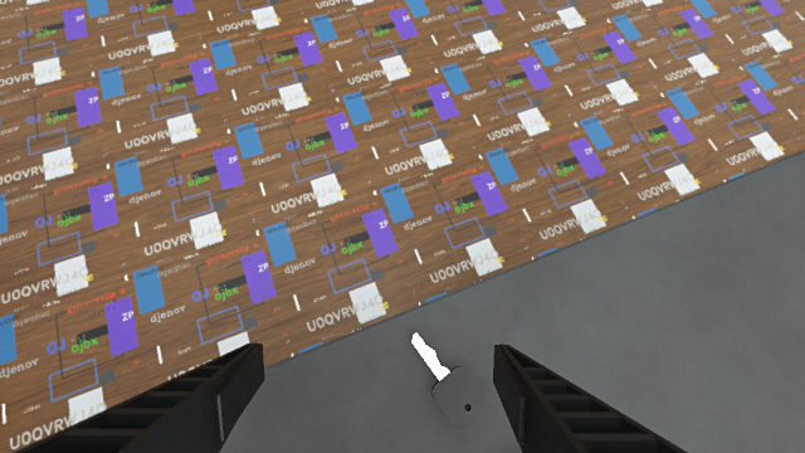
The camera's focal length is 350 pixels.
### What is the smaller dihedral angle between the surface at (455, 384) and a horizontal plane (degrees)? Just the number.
0

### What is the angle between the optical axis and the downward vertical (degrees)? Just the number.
18

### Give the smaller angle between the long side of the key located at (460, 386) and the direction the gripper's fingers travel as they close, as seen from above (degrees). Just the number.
53

